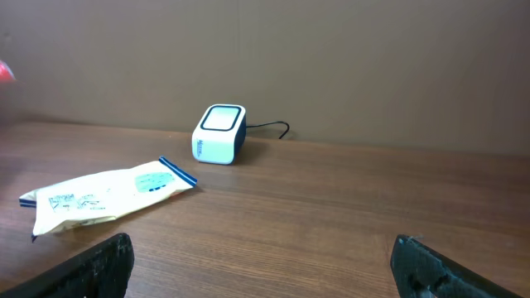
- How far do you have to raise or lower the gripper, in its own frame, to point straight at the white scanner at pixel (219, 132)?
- down 0.118 m
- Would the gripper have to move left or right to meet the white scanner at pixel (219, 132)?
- left
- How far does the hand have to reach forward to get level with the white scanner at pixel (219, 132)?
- 0.413 m
